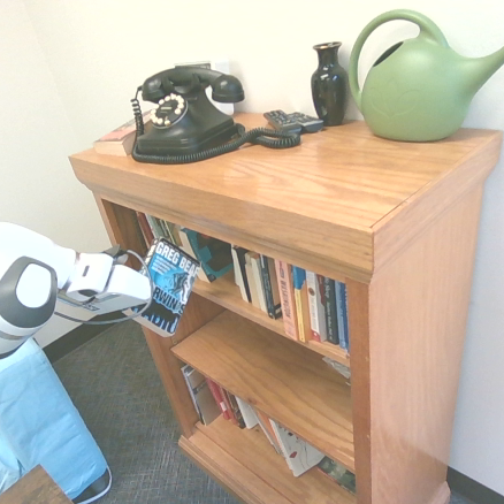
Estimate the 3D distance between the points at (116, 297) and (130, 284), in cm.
4.9
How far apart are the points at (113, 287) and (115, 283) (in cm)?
0.7
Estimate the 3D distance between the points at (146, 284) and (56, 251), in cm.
14.9
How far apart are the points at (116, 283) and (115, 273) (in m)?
0.018
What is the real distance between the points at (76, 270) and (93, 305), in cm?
12.1
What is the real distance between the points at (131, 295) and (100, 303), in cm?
11.3
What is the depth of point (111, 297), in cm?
78.2
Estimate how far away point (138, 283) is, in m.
0.749
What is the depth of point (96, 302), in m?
0.821
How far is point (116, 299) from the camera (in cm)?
78.1
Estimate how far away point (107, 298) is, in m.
0.791
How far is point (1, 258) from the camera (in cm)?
65.0
